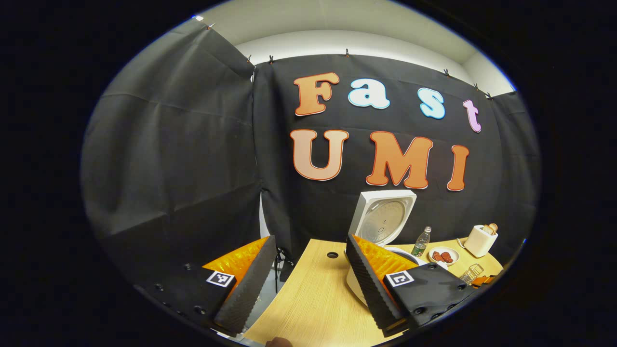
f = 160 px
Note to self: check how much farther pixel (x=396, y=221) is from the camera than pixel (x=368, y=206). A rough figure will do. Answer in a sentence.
The camera's distance to pixel (x=396, y=221) is greater than its distance to pixel (x=368, y=206) by 2 in.
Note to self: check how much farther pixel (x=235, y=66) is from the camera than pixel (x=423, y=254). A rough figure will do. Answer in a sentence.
The camera's distance to pixel (x=235, y=66) is greater than its distance to pixel (x=423, y=254) by 5 in.
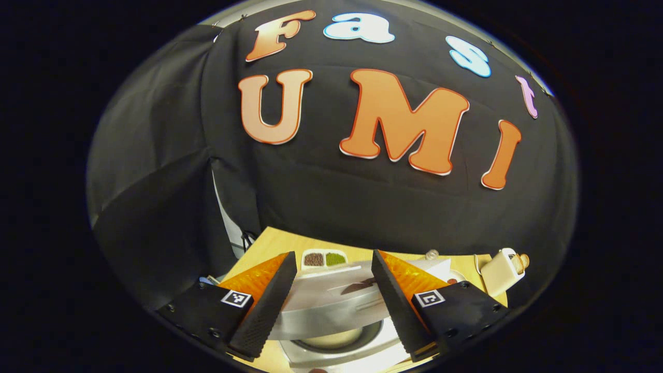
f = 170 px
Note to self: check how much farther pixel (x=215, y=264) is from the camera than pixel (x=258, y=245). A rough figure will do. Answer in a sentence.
The camera's distance to pixel (x=215, y=264) is greater than its distance to pixel (x=258, y=245) by 6 in.
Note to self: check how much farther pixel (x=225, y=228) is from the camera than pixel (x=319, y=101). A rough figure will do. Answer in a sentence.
The camera's distance to pixel (x=225, y=228) is greater than its distance to pixel (x=319, y=101) by 17 in.
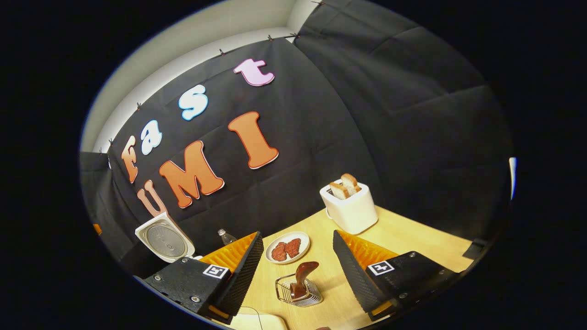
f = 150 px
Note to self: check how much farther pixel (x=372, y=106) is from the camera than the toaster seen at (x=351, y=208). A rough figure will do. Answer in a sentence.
The camera's distance to pixel (x=372, y=106) is greater than its distance to the toaster seen at (x=351, y=208) by 9 in.
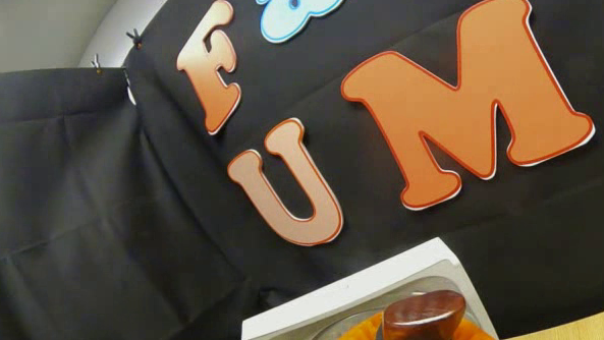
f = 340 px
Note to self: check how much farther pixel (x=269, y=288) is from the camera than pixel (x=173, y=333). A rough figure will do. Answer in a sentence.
The camera's distance to pixel (x=269, y=288) is greater than its distance to pixel (x=173, y=333) by 10 in.
